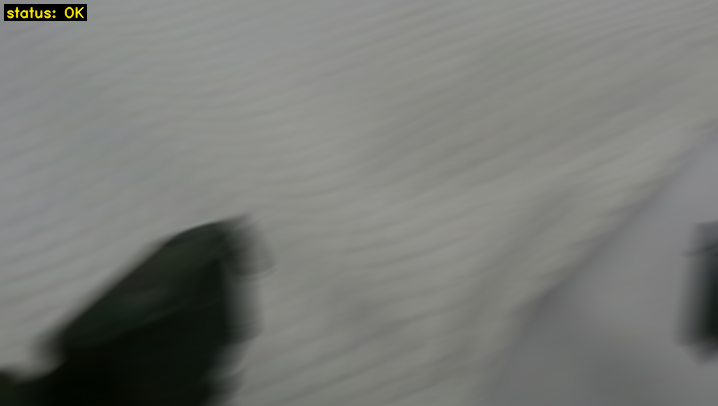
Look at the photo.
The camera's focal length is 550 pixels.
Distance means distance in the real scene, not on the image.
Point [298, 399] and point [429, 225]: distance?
approx. 0.054m
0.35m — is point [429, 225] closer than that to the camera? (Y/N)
Y
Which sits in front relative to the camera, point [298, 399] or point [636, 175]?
point [298, 399]
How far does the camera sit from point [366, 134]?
approx. 0.162m
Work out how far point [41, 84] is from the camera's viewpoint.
approx. 0.181m
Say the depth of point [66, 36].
approx. 0.190m
